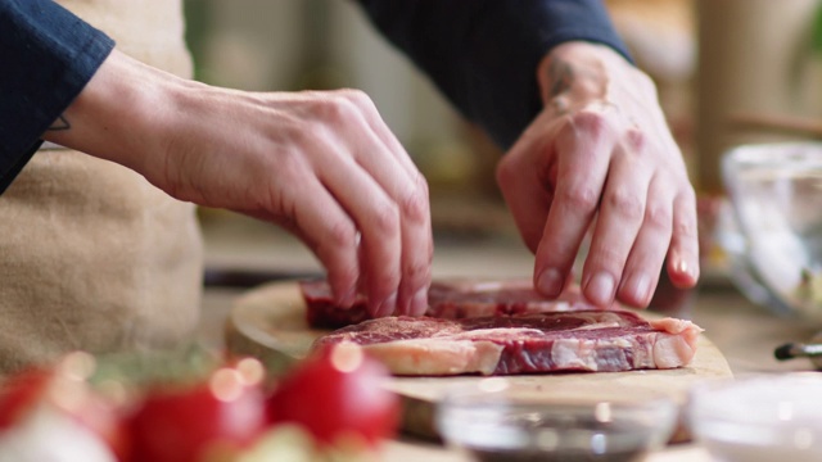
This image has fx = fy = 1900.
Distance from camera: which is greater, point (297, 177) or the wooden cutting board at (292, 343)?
wooden cutting board at (292, 343)
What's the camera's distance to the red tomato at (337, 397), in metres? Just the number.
0.717
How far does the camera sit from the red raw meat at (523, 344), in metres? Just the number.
0.948
